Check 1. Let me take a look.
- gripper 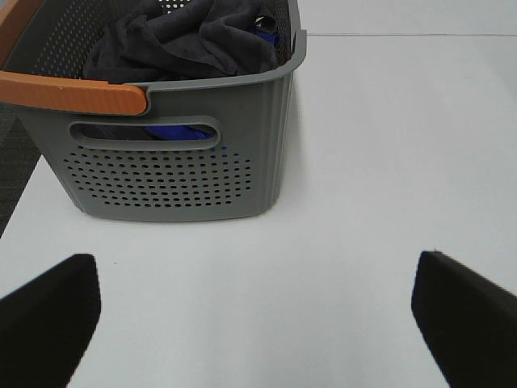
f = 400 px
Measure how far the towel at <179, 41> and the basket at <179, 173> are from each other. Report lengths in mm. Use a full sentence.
The distance separating the towel at <179, 41> and the basket at <179, 173> is roughly 240 mm.
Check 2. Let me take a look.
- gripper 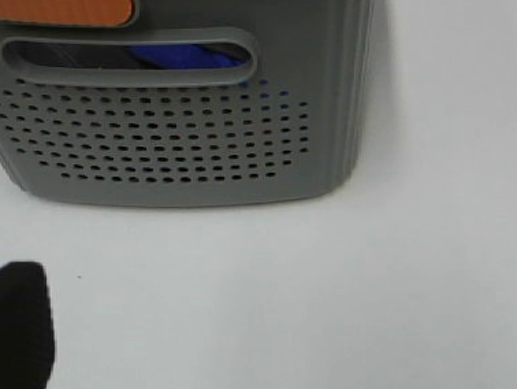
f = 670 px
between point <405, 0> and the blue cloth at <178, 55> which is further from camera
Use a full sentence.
Of point <405, 0> and the blue cloth at <178, 55>, the one farther from the camera is point <405, 0>.
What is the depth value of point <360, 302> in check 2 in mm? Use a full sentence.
The camera is separated from point <360, 302> in check 2 by 399 mm.
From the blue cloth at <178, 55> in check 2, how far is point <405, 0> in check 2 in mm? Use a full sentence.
Between the blue cloth at <178, 55> in check 2 and point <405, 0> in check 2, the distance is 229 mm.
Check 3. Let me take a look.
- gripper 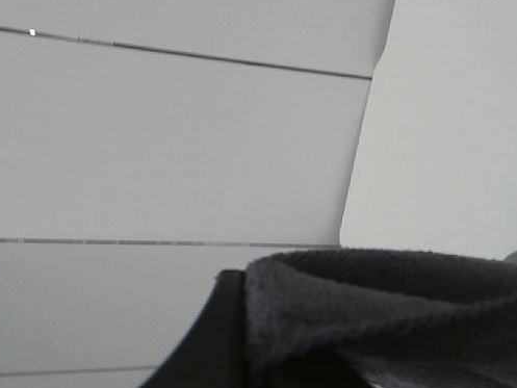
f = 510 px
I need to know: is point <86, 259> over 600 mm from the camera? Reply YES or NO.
YES.
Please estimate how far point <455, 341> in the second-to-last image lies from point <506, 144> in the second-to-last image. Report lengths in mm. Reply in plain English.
Straight-line distance, point <455, 341> in the second-to-last image to point <506, 144> in the second-to-last image: 155 mm.
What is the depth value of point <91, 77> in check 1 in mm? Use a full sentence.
Point <91, 77> in check 1 sits 441 mm from the camera.
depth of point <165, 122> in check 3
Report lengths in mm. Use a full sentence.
The camera is separated from point <165, 122> in check 3 by 1032 mm.
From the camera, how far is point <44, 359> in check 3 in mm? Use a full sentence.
The depth of point <44, 359> in check 3 is 1132 mm.
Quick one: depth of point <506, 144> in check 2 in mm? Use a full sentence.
Relative to the camera, point <506, 144> in check 2 sits at a depth of 461 mm.
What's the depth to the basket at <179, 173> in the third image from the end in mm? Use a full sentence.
Looking through the camera, the basket at <179, 173> in the third image from the end is about 367 mm away.
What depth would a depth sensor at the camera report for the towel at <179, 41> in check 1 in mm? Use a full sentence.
The towel at <179, 41> in check 1 lies at roughly 528 mm from the camera.
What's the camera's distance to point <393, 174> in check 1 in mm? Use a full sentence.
The range from the camera to point <393, 174> in check 1 is 487 mm.
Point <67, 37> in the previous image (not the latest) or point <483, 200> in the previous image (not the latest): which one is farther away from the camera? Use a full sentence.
Given point <67, 37> in the previous image (not the latest) and point <483, 200> in the previous image (not the latest), the farther one from the lens is point <483, 200> in the previous image (not the latest).
